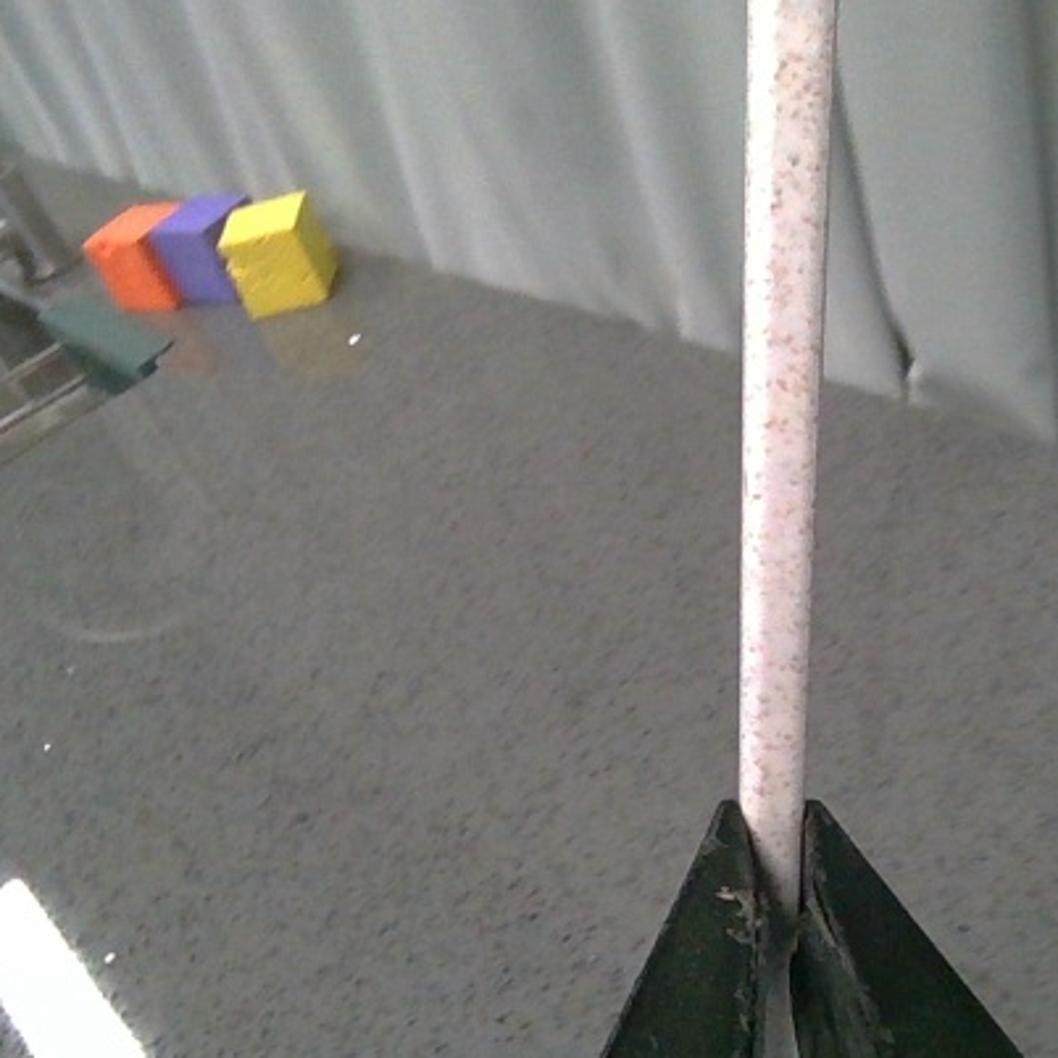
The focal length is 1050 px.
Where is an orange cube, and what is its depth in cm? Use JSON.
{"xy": [119, 253], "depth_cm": 80.3}
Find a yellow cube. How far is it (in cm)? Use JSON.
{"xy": [277, 253], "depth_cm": 74.8}
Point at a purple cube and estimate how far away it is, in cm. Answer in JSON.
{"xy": [185, 240], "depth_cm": 77.5}
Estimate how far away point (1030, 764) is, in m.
0.371
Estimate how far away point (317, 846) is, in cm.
41.6
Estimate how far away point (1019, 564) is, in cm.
44.1
